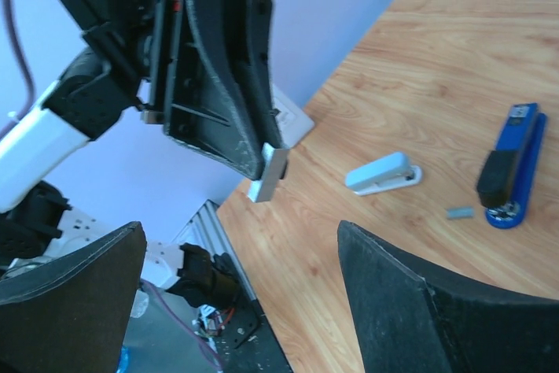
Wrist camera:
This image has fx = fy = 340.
Tell me the gap between the fingertips and the stapler located at (505, 182). (Unit: millimeters) Digits only.
342
